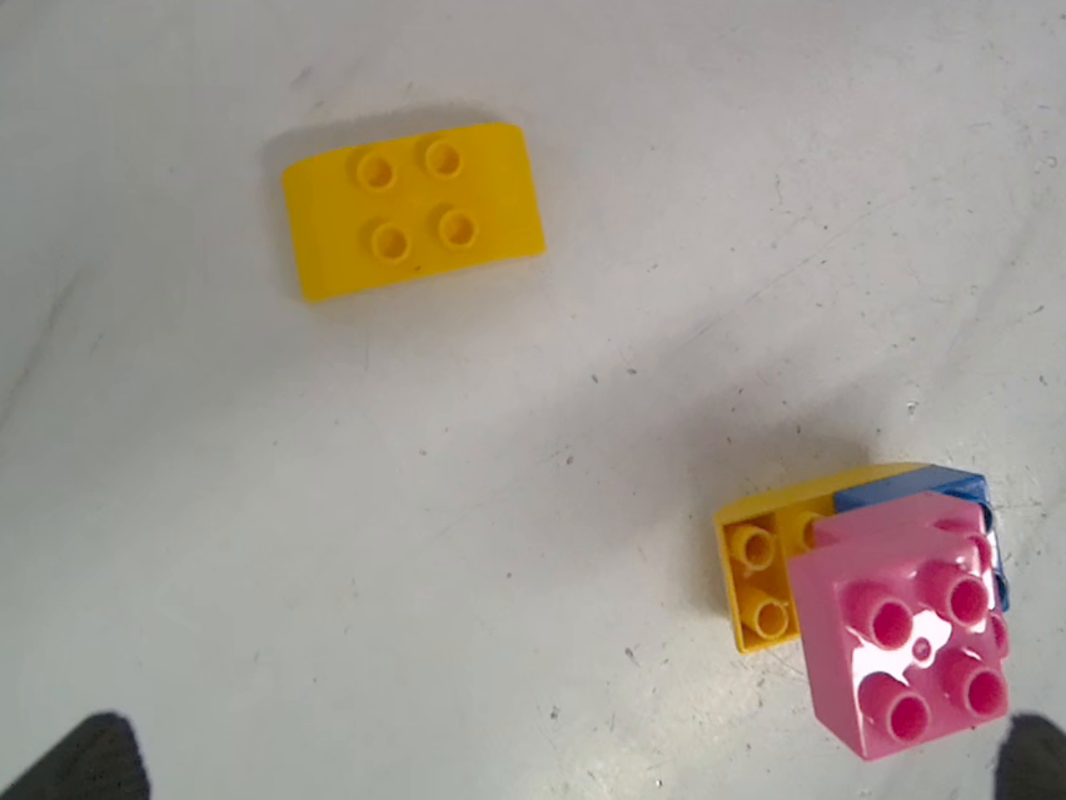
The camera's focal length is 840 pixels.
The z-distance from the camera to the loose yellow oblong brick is 20 cm.
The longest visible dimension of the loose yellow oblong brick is 6 cm.
